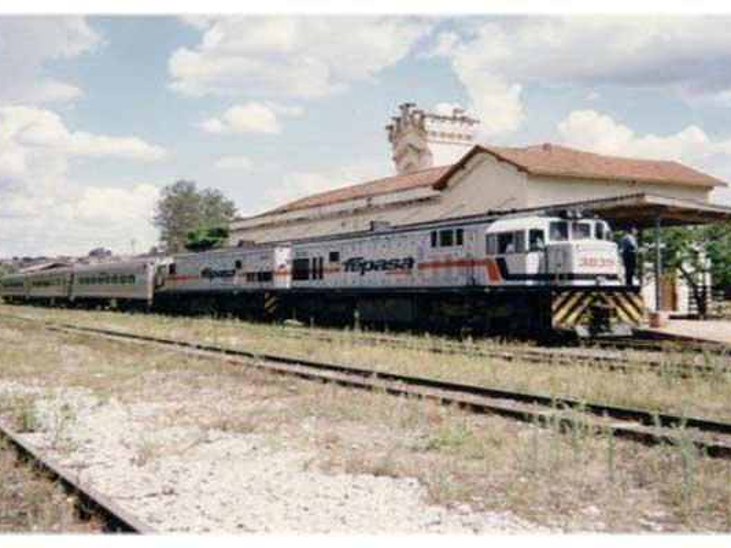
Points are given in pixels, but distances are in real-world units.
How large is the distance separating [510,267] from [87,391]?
9.30 metres

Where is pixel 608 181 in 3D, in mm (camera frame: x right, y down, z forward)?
(9178, -3501, 28083)

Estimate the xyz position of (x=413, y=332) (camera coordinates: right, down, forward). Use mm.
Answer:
(1354, 1644, 20978)

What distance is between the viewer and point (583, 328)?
1573cm

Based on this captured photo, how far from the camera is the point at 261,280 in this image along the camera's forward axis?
89.2 ft

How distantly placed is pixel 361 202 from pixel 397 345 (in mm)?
20760

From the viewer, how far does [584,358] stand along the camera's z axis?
534 inches

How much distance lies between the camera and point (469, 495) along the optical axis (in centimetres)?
584

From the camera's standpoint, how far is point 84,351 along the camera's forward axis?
688 inches

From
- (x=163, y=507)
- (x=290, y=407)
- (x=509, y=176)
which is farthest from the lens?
(x=509, y=176)

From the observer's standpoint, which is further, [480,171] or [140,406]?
[480,171]

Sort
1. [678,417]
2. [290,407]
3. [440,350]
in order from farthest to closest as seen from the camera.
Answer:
[440,350]
[290,407]
[678,417]

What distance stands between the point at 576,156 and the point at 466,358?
19209 mm

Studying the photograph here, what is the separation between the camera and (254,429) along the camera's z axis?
833cm

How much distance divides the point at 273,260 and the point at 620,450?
20320mm

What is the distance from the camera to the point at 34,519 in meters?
5.58

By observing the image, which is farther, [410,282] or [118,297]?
[118,297]

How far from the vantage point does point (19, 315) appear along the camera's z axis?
3448 cm

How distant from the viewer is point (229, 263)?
29.9 m

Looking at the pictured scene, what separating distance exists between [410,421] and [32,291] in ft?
157

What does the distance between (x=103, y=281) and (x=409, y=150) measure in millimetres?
19867

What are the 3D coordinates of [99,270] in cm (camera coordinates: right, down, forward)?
(-1448, -19, 4054)
